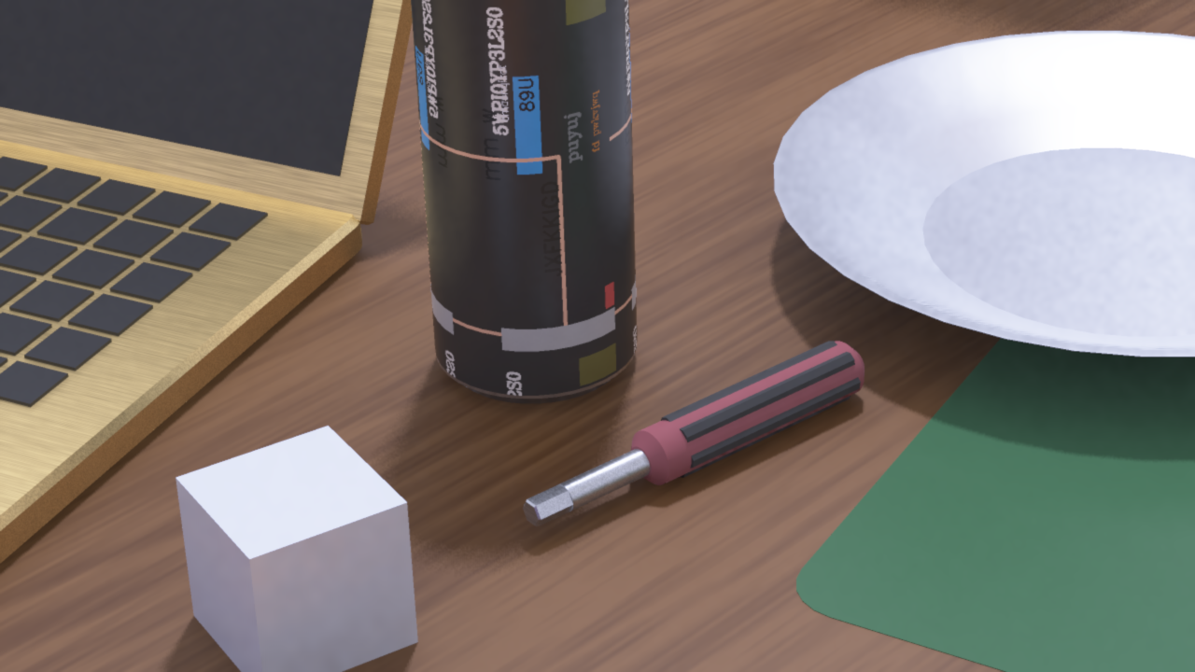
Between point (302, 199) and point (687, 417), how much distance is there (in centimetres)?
16.3

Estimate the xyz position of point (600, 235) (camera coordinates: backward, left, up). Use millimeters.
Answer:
(-659, -1, 25)

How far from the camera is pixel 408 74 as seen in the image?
85.6 centimetres

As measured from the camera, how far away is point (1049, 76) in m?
0.803

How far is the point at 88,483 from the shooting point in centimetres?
64.9

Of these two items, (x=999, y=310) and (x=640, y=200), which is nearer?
(x=999, y=310)

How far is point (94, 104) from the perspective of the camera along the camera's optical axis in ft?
2.565

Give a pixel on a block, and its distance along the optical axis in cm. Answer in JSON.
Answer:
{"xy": [299, 557], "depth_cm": 56.6}

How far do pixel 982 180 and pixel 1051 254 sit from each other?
0.047m

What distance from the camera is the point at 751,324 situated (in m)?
0.712

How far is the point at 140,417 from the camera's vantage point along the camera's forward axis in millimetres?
664

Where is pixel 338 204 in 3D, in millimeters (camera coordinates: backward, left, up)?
(-749, 73, 37)

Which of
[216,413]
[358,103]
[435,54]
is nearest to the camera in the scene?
[435,54]

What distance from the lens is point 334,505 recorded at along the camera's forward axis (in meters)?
0.575

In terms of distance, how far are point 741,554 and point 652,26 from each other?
30.6cm

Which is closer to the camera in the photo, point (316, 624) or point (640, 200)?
point (316, 624)

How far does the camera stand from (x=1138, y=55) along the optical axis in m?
0.806

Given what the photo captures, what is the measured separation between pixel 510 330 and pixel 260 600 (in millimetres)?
126
